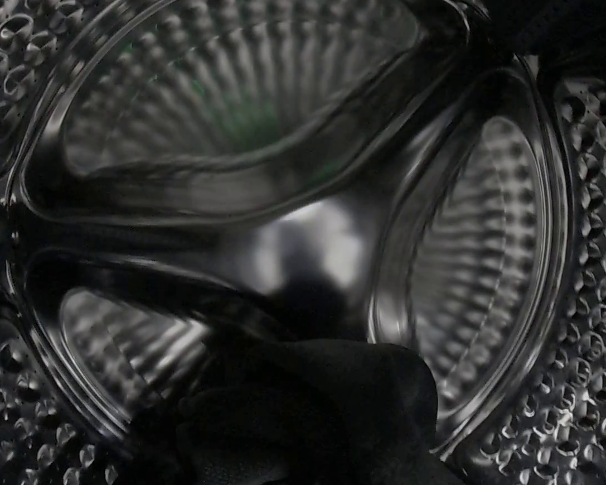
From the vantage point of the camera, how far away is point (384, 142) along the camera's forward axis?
184 mm

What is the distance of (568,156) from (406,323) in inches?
7.82

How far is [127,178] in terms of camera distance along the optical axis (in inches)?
7.46

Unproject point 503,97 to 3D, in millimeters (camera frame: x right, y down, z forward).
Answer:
(153, -127, 194)

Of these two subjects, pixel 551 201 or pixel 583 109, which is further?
pixel 551 201

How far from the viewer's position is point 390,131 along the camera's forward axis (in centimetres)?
18.4

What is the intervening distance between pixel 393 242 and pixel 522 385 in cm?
19.7

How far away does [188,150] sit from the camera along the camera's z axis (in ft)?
0.631

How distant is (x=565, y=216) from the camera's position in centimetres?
19.2

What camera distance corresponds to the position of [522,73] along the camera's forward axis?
0.184m

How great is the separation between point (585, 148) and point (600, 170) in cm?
2.2

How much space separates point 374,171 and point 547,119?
0.167 meters

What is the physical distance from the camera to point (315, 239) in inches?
7.07

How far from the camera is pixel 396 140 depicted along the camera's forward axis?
0.183 meters

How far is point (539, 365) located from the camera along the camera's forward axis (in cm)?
19.3

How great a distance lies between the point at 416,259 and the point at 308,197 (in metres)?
0.085

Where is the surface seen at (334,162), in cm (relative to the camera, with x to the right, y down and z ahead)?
(1.9, -5.2, 18.6)

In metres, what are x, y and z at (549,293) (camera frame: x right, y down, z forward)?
(0.225, 0.037, 0.204)

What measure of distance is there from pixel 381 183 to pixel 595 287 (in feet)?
0.650
